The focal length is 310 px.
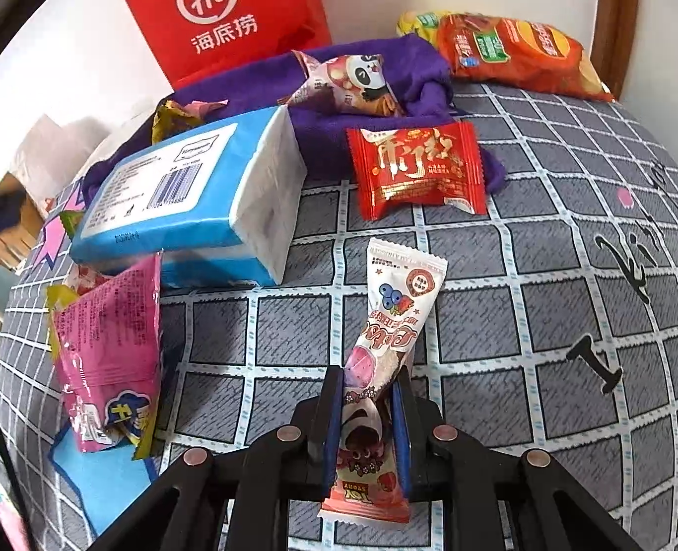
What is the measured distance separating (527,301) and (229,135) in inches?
6.66

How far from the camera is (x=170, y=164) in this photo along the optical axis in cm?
14.4

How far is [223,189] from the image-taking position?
12.0 cm

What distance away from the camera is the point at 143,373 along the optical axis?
0.388 ft

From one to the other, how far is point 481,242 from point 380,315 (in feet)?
0.224

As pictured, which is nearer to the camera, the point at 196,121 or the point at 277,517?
the point at 277,517

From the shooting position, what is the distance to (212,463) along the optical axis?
0.207 feet

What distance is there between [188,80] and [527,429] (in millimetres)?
511

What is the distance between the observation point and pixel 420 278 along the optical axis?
12.2 centimetres

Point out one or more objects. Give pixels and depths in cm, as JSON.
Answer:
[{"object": "long pink-and-white snack packet", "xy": [393, 327], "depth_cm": 11.4}, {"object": "red snack pack", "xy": [418, 171], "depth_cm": 14.7}, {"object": "grey checked cloth", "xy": [534, 277], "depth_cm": 12.5}]

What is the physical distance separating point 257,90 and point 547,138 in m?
0.305

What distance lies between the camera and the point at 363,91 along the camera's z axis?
0.198 meters

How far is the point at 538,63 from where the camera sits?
0.199 meters

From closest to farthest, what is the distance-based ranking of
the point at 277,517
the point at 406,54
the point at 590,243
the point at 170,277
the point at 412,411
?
the point at 277,517 < the point at 412,411 < the point at 590,243 < the point at 170,277 < the point at 406,54

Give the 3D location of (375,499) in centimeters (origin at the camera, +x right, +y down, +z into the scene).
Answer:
(1.0, 7.3, 8.0)

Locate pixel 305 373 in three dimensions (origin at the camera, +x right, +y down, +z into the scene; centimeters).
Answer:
(-1.5, 4.3, 12.9)

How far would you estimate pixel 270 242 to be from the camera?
14.4 centimetres

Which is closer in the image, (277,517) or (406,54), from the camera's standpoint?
(277,517)
